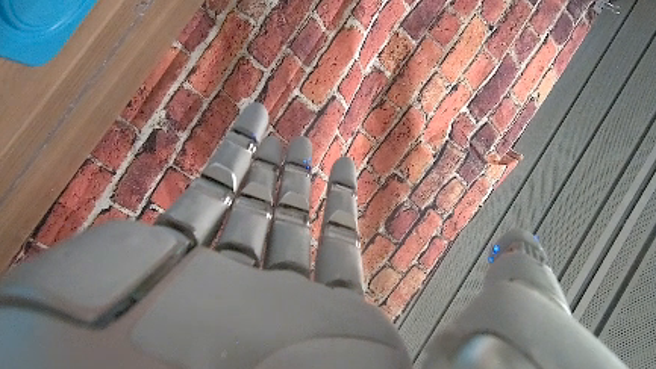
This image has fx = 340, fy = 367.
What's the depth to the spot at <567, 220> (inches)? 59.3
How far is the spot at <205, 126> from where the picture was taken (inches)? 29.5
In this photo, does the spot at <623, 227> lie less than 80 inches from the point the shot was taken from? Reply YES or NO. YES
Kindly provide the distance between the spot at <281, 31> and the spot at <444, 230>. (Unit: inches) 25.0
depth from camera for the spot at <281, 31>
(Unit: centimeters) 73.7
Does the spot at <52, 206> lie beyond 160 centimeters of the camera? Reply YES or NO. NO
